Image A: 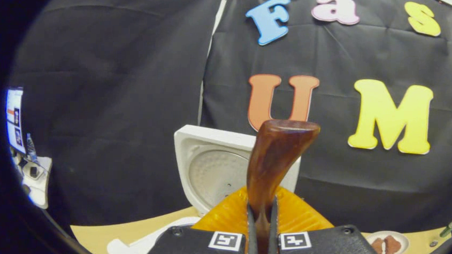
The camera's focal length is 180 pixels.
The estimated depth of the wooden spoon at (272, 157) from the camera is 8.1 centimetres.
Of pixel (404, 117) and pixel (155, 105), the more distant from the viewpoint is pixel (155, 105).
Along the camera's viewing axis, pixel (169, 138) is 83.6 centimetres out.
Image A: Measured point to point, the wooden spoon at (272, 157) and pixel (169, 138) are 81.7 centimetres apart.
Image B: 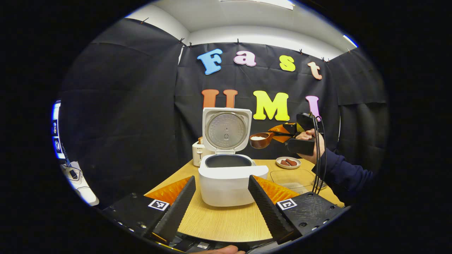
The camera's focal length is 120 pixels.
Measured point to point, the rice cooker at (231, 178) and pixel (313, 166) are 71.7 centimetres apart.
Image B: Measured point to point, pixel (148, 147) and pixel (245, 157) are 74.5 centimetres apart.
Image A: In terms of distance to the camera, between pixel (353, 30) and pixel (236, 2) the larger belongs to pixel (236, 2).
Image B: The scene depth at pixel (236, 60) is 89.4 centimetres.
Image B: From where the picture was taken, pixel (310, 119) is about 24.6 centimetres away.
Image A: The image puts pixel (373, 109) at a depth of 45.0 centimetres.
